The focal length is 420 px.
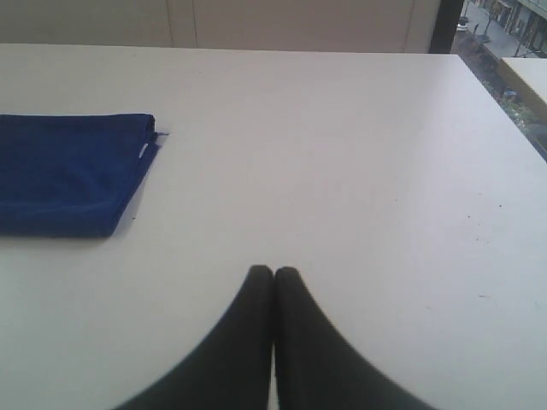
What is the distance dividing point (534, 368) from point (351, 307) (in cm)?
11.4

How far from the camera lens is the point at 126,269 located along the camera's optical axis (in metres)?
0.32

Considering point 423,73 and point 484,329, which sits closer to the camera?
point 484,329

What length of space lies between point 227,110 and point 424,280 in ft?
1.04

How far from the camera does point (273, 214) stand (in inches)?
14.61

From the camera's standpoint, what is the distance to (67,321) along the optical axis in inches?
11.20

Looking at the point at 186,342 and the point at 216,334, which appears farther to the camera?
the point at 186,342

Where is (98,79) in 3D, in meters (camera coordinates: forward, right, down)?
(0.589, -0.241, -0.150)

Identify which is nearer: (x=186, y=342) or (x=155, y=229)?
(x=186, y=342)

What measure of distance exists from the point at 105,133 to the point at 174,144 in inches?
2.97

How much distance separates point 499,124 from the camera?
50.1 centimetres

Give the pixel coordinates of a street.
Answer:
[485, 16]

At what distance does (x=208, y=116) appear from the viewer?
0.51m

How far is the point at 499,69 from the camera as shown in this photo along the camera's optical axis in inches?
27.27

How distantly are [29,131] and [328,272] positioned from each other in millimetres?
360

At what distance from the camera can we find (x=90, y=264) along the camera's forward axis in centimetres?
32.5

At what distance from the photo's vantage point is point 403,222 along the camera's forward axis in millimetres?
365

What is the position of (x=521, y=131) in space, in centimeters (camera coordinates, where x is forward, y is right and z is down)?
(49.2, 28.9, -6.5)
